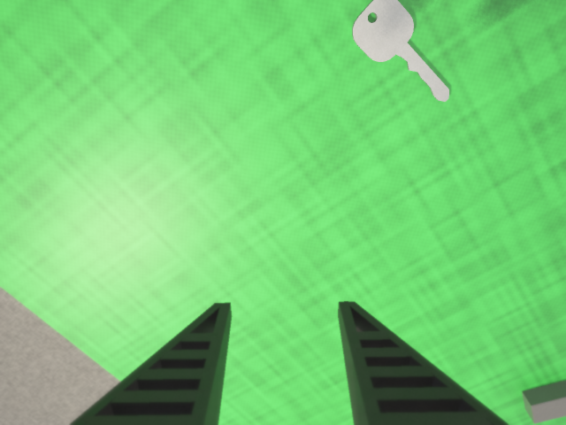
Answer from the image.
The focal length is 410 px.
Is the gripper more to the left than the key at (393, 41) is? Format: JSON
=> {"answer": true}
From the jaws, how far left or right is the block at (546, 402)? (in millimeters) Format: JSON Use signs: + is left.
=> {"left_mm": -173}
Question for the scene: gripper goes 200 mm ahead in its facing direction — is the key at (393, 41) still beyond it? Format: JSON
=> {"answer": false}
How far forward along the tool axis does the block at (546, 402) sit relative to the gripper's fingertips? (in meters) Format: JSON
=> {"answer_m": 0.095}
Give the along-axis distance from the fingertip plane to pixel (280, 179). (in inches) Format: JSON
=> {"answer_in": 4.2}
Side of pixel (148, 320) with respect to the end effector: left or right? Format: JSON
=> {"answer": "left"}
